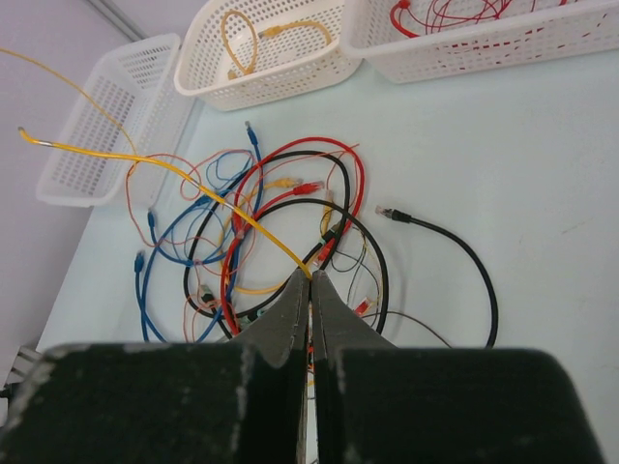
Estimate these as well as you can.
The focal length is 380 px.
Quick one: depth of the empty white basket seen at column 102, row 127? The empty white basket seen at column 102, row 127 sits about 79.9 centimetres away.
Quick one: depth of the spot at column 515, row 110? The spot at column 515, row 110 sits about 44.1 centimetres away.
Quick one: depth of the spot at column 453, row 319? The spot at column 453, row 319 sits about 39.6 centimetres away.
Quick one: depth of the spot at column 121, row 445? The spot at column 121, row 445 sits about 2.9 centimetres away.
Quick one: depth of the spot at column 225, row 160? The spot at column 225, row 160 sits about 64.9 centimetres away.
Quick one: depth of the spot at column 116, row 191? The spot at column 116, row 191 sits about 59.5 centimetres away.
